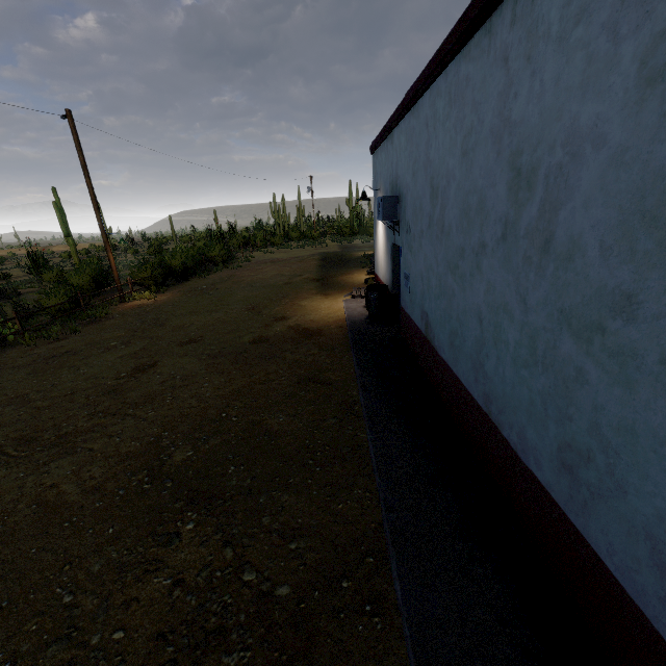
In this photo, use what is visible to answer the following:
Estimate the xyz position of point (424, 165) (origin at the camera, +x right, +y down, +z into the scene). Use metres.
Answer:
(1.56, -2.85, 5.69)

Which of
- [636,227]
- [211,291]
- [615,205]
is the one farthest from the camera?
[211,291]

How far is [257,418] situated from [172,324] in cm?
686

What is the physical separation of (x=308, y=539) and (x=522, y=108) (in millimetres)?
4482

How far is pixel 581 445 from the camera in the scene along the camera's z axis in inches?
94.5

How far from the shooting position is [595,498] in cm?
229

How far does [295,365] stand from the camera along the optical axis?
24.1 feet

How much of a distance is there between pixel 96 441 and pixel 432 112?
23.6 ft

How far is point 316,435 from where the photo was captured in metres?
5.01

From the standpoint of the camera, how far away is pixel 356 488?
3.98 metres

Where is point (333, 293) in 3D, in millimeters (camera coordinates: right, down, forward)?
(21, -1548, 13211)

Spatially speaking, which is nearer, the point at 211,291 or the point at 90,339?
the point at 90,339

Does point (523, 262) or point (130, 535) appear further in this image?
point (130, 535)

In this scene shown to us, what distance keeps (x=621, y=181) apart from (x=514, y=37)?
1.92 metres

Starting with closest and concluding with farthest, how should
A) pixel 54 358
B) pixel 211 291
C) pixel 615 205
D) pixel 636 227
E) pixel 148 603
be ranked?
pixel 636 227 < pixel 615 205 < pixel 148 603 < pixel 54 358 < pixel 211 291

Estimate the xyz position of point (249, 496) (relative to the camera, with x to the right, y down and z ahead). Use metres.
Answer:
(-1.00, 1.96, 3.98)

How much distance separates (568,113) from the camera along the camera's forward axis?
2312 millimetres

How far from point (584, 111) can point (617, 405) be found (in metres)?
1.90

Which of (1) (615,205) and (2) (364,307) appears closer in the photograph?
(1) (615,205)

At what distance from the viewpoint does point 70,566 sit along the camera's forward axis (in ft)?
10.8

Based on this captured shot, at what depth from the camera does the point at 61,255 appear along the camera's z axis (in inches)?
2410

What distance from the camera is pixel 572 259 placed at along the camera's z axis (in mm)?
2363

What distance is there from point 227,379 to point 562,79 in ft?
21.3
